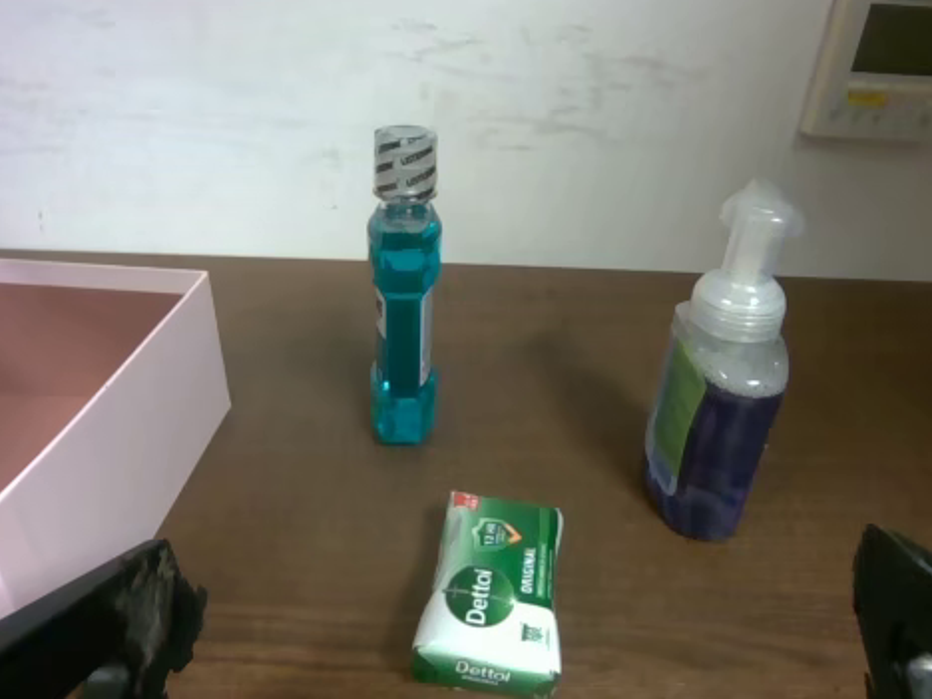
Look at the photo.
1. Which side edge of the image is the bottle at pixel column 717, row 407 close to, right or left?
right
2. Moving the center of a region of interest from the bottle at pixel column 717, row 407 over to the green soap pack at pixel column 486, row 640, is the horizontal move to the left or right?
left
